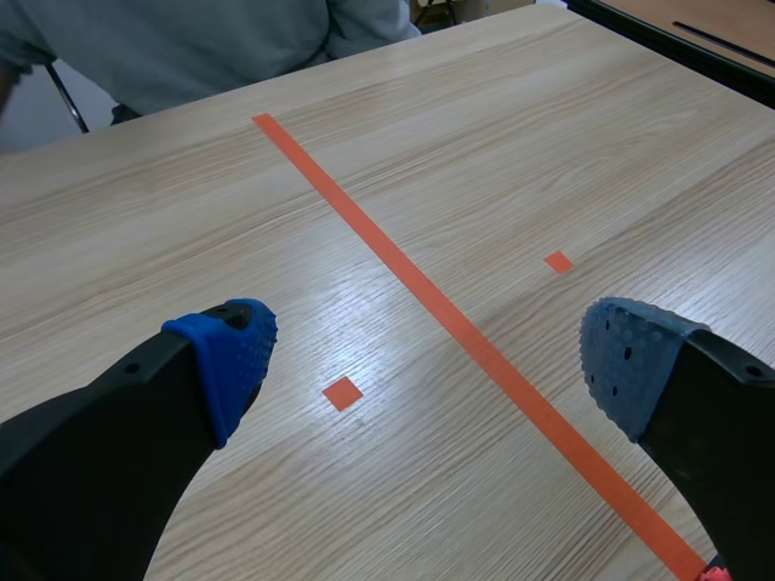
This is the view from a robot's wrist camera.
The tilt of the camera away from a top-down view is 37°.
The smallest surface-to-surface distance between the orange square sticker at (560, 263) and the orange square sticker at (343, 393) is 19.7 centimeters.
